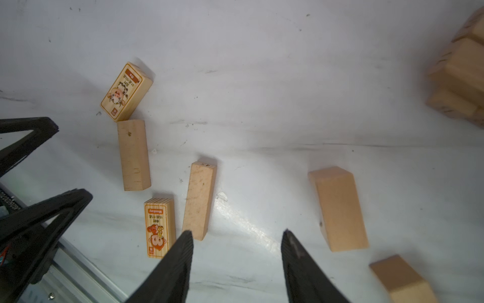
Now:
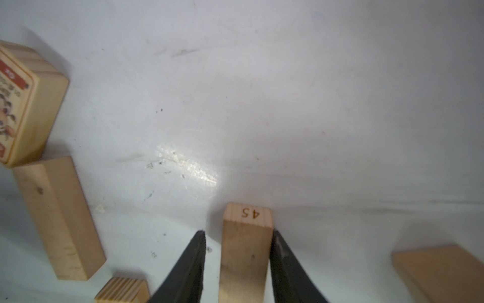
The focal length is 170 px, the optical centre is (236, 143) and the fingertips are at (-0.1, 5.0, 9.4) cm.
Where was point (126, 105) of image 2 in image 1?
[179, 94]
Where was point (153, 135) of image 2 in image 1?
[191, 109]
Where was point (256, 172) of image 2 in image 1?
[240, 129]
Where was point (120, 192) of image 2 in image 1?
[168, 141]
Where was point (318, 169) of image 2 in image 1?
[269, 127]
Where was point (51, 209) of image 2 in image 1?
[132, 145]
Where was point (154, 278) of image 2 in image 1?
[178, 196]
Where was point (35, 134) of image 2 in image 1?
[131, 106]
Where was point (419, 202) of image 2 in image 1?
[317, 144]
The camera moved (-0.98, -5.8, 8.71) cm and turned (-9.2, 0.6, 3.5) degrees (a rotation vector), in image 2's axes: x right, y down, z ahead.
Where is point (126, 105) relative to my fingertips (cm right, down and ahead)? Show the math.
In image 1: (179, 94)
Lens distortion: small
Without the rotation = (179, 94) rotated by (9.2, -0.6, -3.5) degrees = (170, 66)
Shift in x = 170 − 126 = 44 px
Pixels from centre = 170 − 236 = -66 px
Depth = (focal length × move right − pixels from centre × move ahead) ÷ shift = (170 × (-0.98) − (-66) × 8.71) ÷ 44 = (-166.6 − (-574.86)) ÷ 44 = 408.26 ÷ 44 = 9.3 cm
Right of the camera = (x − centre x) × depth ÷ focal length = (126 − 236) × 9.3 ÷ 170 = -6.0 cm
Down from the camera = (y − centre y) × depth ÷ focal length = (105 − 143) × 9.3 ÷ 170 = -2.1 cm
Offset = (right, down, depth) − fingertips = (-6.0, -2.1, 9.3) − (-0.1, 5.0, 9.4) = (-5.9, -7.1, -0.1) cm
Between the fingers? no
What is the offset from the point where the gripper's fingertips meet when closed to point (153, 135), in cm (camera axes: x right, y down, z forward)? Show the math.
In image 1: (191, 109)
Lens distortion: small, but non-square pixels can throw off triangulation
Depth ≈ 9.4 cm
Right of the camera = (x − centre x) × depth ÷ focal length = (153 − 236) × 9.4 ÷ 170 = -4.6 cm
Down from the camera = (y − centre y) × depth ÷ focal length = (135 − 143) × 9.4 ÷ 170 = -0.4 cm
Offset = (right, down, depth) − fingertips = (-4.6, -0.4, 9.4) − (-0.1, 5.0, 9.4) = (-4.5, -5.4, 0.0) cm
Between the fingers? no
